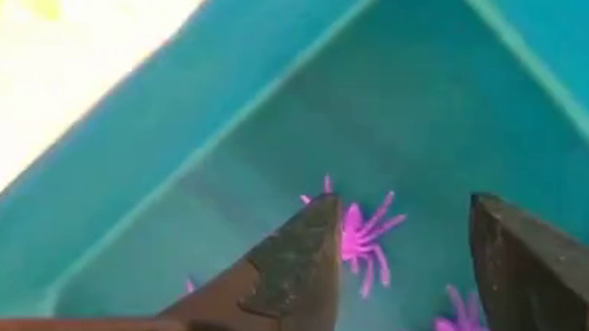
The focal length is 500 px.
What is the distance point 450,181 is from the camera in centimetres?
14.8

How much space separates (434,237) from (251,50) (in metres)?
0.079

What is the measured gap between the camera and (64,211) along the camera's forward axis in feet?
0.555

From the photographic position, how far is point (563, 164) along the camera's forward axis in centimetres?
14.3

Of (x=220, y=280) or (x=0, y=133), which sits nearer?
(x=220, y=280)

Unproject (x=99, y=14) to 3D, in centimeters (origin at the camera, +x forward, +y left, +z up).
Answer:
(16.0, 5.9, 4.7)

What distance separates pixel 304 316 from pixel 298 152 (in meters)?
0.088

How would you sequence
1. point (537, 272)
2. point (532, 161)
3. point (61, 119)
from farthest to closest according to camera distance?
point (61, 119)
point (532, 161)
point (537, 272)

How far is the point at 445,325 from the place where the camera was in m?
0.152

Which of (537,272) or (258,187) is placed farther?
(258,187)

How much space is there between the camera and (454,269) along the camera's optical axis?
0.493 feet

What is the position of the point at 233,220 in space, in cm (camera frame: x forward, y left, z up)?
(16.1, 1.8, -1.7)

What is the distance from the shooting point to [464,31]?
0.467 feet

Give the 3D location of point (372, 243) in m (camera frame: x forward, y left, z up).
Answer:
(0.154, -0.024, -0.024)

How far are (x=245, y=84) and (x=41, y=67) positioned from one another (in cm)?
6.4

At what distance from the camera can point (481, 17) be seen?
0.463 feet

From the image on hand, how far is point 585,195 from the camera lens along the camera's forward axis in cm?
14.4

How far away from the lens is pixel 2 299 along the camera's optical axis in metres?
0.177

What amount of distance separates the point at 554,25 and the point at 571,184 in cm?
4.9

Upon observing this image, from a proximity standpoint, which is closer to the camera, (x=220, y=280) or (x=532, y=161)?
(x=220, y=280)

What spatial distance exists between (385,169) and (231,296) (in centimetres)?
9.3

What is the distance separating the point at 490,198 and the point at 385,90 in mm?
59

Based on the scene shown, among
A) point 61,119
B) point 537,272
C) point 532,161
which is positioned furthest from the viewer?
point 61,119
